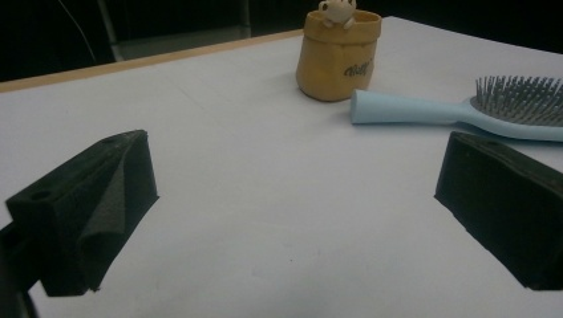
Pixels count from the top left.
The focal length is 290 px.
Figure out whether the spot at pixel (373, 36) or the spot at pixel (109, 170) is nearer the camera.

spot at pixel (109, 170)

Figure out whether the spot at pixel (247, 266) or the spot at pixel (466, 212) is nearer the camera.

spot at pixel (466, 212)

Figure out whether the spot at pixel (88, 80) or the spot at pixel (93, 57) is nearer the camera.

spot at pixel (88, 80)

Looking at this photo, what's the depth of the spot at pixel (318, 74)? Give it in mm. Number only.

287

What is the Euclidean distance between the spot at pixel (88, 80) and the spot at pixel (93, 57)? Give it in mm. Number only.

1294

Estimate how far the spot at pixel (109, 170) lies from the spot at pixel (247, 266) in the physical scene. Give it in mm. Number only.

101

